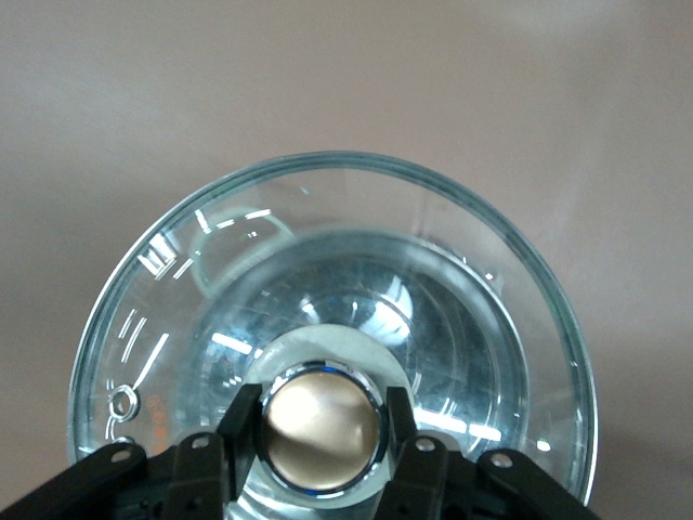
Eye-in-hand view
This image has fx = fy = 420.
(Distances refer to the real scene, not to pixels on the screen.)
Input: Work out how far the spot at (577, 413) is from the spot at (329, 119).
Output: 31.1 cm
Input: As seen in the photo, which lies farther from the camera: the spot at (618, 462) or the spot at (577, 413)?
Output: The spot at (618, 462)
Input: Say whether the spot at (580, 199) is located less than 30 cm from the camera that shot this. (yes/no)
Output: No
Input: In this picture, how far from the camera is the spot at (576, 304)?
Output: 42.4 cm
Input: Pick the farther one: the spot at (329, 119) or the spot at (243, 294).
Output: The spot at (329, 119)
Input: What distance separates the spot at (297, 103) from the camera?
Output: 38.8 cm
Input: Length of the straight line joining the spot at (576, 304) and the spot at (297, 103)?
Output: 34.0 cm
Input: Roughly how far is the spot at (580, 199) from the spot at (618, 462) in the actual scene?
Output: 28.0 cm
